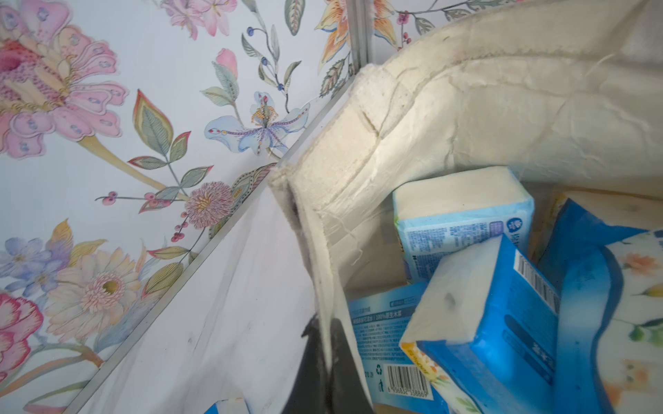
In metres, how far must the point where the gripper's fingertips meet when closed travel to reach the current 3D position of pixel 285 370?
0.28

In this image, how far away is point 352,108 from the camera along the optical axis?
12.2 centimetres

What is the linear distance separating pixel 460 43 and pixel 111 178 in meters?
0.40

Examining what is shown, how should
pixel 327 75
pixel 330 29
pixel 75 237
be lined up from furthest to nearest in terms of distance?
pixel 327 75 → pixel 330 29 → pixel 75 237

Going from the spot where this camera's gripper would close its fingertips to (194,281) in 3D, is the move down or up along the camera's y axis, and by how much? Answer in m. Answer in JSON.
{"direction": "down", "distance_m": 0.078}

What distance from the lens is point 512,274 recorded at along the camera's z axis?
0.421ft

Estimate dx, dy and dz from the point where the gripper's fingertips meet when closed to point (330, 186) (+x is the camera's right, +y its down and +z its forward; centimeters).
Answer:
(0.1, -5.8, 2.9)

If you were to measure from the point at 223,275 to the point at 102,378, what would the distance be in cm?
23.4

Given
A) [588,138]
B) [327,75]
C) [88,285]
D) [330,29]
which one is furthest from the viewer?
[327,75]

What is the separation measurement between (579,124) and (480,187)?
0.06m

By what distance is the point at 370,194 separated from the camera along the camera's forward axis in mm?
151

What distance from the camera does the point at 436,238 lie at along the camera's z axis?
6.29 inches

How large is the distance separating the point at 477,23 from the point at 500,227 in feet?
0.37

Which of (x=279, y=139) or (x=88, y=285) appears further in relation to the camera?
(x=279, y=139)

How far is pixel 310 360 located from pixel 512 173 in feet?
0.57

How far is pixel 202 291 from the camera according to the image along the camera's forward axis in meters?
0.39

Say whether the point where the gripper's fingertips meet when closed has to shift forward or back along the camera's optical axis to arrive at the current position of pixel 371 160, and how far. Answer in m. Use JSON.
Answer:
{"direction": "forward", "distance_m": 0.039}

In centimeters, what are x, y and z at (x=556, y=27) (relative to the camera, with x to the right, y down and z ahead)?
(11.3, -8.1, 11.5)

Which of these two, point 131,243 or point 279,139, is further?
point 279,139

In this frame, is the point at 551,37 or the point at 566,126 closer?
the point at 551,37

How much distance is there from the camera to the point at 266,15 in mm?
369

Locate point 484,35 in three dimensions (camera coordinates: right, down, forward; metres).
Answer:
(0.085, -0.085, 0.126)

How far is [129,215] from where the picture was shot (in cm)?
33.8

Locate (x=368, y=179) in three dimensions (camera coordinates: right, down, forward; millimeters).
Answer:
(24, -13, 141)

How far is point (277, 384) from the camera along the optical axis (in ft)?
1.01

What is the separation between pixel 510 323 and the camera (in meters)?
0.11

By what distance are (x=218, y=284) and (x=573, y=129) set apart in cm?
44.9
